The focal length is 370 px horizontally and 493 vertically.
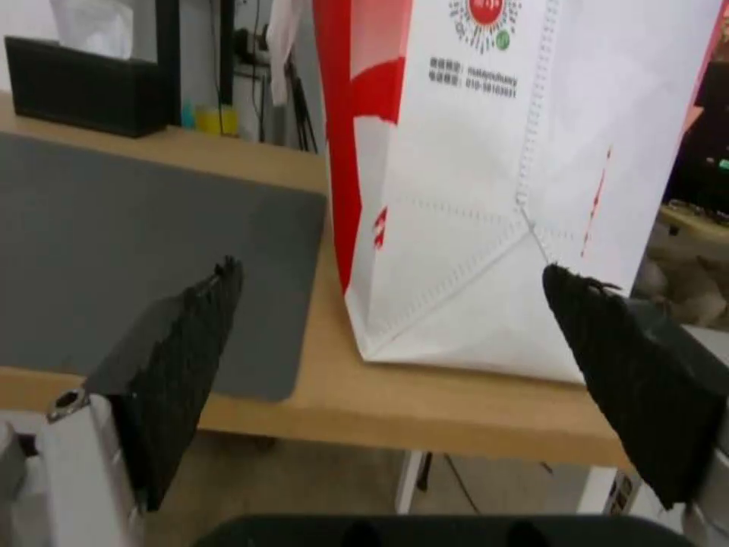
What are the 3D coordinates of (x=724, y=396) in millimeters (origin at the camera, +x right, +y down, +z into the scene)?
(71, 18, 72)

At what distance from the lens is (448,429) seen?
0.237 metres

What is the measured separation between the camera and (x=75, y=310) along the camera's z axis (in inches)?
10.65

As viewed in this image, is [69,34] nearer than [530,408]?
No

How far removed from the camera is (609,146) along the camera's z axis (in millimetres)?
237

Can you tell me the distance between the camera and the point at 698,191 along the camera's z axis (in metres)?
1.038

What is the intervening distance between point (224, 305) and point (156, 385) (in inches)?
1.40

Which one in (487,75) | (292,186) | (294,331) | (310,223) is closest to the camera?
(487,75)

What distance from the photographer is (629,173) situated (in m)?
0.242

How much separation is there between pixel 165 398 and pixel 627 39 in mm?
279

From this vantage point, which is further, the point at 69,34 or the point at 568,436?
the point at 69,34

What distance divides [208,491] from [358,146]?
1.041 meters

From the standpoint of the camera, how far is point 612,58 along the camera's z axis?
8.83 inches

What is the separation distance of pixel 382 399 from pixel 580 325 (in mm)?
155

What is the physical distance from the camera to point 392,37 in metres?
0.225

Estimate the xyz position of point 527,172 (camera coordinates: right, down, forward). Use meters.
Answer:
(0.106, -0.049, 0.238)

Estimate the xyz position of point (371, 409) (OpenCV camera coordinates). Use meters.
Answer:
(0.005, 0.065, 0.236)

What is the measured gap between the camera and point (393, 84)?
0.230m

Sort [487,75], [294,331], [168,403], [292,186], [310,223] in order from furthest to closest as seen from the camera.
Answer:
[292,186]
[310,223]
[294,331]
[487,75]
[168,403]

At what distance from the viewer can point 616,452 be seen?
0.818ft

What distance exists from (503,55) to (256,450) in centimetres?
116.6

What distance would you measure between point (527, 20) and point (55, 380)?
33.3 centimetres

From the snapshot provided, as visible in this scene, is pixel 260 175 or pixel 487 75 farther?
pixel 260 175
